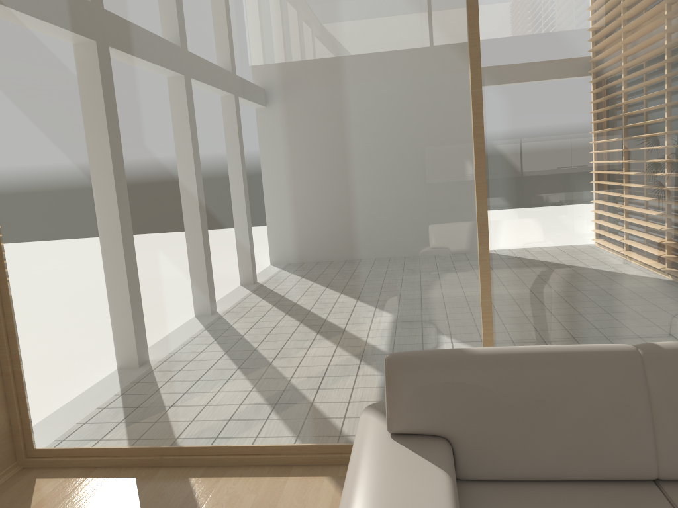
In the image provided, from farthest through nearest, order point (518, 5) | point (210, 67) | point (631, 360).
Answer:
point (210, 67)
point (518, 5)
point (631, 360)

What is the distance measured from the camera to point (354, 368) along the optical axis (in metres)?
3.03

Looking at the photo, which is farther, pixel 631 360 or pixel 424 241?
pixel 424 241

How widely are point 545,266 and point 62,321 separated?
2549mm

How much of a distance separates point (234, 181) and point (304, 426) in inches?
52.7

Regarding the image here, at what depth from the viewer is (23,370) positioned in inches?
129

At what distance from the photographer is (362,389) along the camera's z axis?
304 centimetres

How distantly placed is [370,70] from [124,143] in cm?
131

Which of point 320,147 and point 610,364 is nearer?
point 610,364

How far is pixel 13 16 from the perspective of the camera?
2988 millimetres

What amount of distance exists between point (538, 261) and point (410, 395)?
3.62 feet

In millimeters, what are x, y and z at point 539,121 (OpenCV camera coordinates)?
(928, -613, 2711)

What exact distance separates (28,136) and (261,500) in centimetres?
221

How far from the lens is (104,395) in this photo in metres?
3.24

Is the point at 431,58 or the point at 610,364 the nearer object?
the point at 610,364

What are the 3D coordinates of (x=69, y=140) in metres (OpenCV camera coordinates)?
(-1.40, -0.59, 3.05)

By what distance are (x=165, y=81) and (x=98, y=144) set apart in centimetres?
49

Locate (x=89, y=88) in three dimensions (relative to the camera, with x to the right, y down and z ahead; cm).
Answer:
(-127, -85, 299)

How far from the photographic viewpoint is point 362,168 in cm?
287

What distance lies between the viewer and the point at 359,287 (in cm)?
296

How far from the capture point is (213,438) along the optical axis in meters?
3.19

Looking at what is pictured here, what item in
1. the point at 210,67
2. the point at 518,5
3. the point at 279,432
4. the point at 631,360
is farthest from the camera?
the point at 279,432

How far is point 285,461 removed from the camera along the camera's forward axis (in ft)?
10.3
